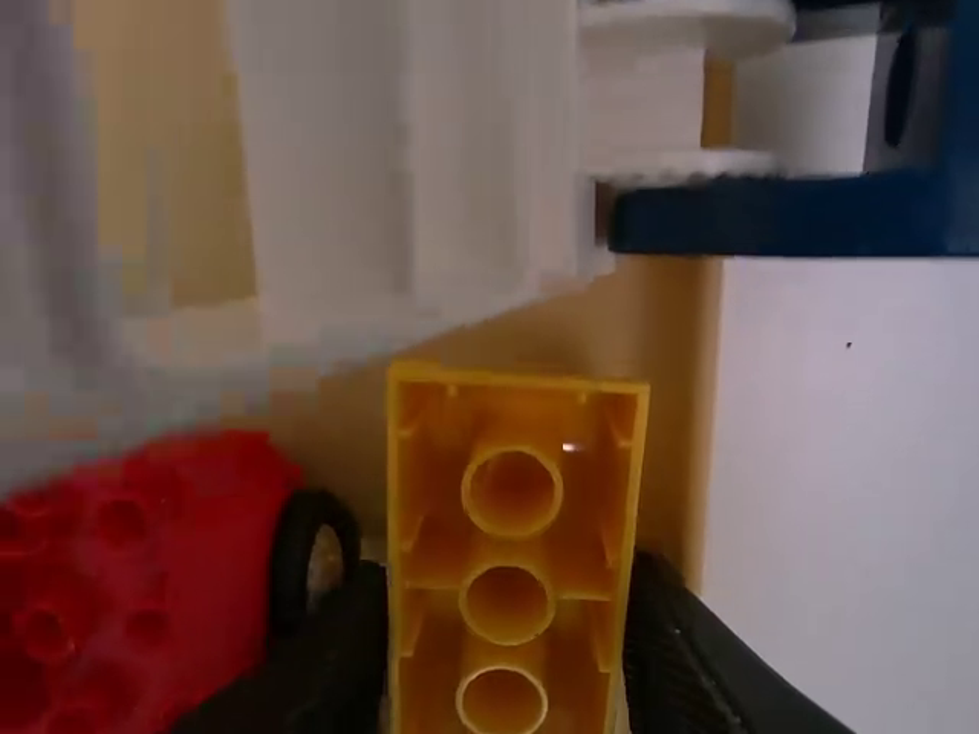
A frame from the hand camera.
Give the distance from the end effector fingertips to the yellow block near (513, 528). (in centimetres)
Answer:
2.3
